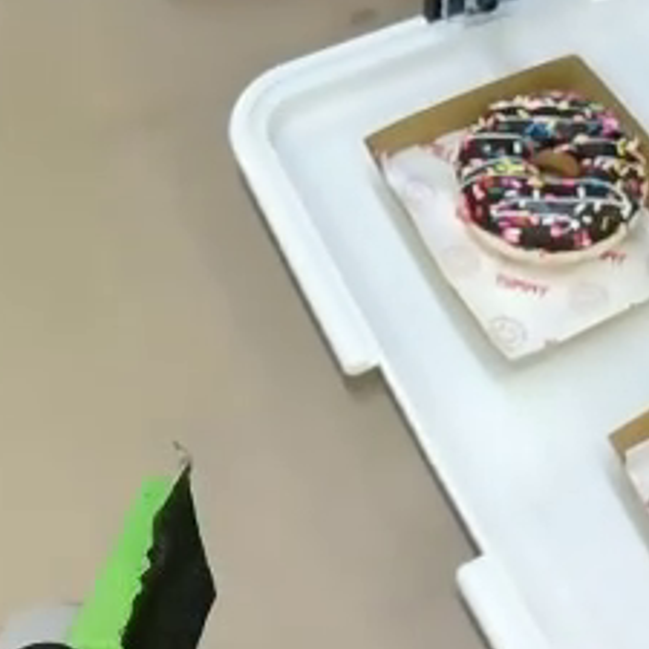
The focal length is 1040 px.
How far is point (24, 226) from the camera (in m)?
0.515
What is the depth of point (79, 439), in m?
0.452
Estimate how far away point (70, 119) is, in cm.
55.6
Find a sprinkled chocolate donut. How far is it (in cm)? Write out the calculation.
Position in the image: (552, 171)
Edge pixels: (460, 175), (647, 175)
Span in the image = 647 - 460 = 187 px
Physical span ~ 9.1 cm
Distance from the camera = focal length * physical span / span in the image = 1040 * 9.1 / 187 = 50.6 cm
